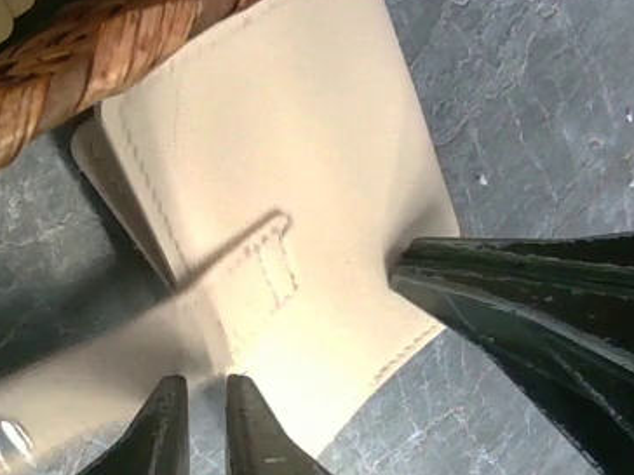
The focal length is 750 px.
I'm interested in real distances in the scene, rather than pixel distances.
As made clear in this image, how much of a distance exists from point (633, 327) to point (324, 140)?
71mm

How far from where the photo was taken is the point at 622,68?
25.6cm

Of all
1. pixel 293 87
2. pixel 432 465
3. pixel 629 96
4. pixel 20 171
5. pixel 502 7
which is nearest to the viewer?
pixel 20 171

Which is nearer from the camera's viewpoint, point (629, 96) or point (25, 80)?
point (25, 80)

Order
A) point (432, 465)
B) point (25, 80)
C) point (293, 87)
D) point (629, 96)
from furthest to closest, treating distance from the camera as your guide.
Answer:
point (629, 96)
point (432, 465)
point (293, 87)
point (25, 80)

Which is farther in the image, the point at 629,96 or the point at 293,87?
the point at 629,96

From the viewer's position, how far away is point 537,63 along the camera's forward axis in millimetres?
228

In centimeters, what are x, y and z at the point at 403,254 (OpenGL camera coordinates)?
(2.1, -0.5, -19.0)

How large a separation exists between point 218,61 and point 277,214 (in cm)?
3.4

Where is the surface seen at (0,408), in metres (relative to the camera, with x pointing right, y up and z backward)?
(-0.062, -0.033, -0.138)

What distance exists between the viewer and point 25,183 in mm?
138

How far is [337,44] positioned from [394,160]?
0.034 meters

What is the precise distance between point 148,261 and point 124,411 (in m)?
0.033

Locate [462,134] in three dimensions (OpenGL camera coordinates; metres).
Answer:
(0.038, 0.027, -0.214)

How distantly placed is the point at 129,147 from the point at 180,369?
0.159 ft

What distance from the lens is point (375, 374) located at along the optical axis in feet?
0.656

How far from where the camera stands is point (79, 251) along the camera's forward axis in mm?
147

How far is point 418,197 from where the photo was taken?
19.6cm

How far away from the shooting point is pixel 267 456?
0.097m

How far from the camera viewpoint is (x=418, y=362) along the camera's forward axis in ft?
0.723

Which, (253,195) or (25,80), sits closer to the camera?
(25,80)

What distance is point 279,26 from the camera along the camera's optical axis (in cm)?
15.4

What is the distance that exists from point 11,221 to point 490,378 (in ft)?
0.531
